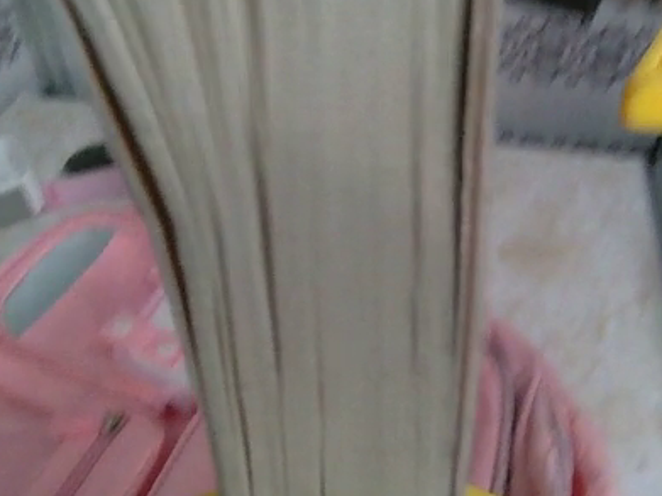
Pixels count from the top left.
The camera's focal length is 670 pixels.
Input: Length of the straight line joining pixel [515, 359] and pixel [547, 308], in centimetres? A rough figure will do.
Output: 11 cm
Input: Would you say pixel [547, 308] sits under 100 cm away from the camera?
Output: yes
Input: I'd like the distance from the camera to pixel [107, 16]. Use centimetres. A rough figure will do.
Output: 4 cm
